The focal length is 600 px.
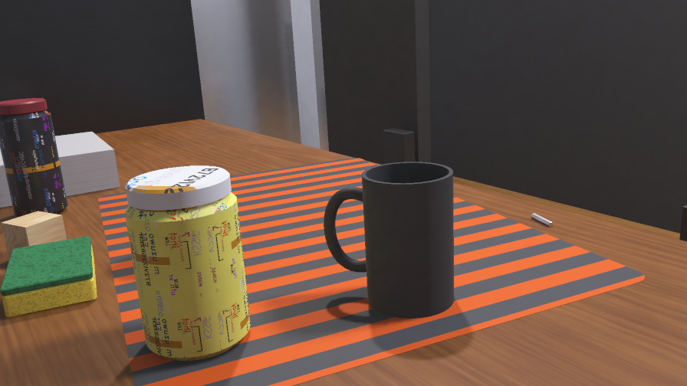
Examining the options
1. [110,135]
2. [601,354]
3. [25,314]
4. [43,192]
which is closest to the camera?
[601,354]

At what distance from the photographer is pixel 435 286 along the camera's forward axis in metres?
0.458

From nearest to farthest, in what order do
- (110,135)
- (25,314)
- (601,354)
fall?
(601,354) → (25,314) → (110,135)

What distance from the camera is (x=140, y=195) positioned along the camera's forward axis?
0.389 m

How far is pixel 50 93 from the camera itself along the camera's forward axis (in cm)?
136.5

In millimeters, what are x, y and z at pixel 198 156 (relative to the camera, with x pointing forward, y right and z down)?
(1105, -266, -67)

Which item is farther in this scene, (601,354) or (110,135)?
(110,135)

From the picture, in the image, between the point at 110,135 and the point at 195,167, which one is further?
the point at 110,135

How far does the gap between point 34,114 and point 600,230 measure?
678mm

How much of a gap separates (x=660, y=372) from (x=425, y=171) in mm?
219

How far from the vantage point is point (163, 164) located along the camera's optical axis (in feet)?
3.469

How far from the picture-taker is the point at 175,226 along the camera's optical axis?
0.387m

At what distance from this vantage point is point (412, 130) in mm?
2127

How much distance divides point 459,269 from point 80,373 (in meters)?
0.321

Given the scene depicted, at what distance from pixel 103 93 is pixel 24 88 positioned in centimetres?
16.7

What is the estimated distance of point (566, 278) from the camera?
0.515 meters

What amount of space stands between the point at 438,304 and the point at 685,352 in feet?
0.551

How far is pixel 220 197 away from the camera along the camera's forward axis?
1.328 feet

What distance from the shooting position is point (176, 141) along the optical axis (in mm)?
1274

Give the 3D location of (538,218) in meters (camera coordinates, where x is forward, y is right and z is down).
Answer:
(0.655, 0.213, 0.028)

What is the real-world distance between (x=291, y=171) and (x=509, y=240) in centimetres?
43.2

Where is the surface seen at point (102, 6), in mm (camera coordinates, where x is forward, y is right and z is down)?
(1391, -558, -432)
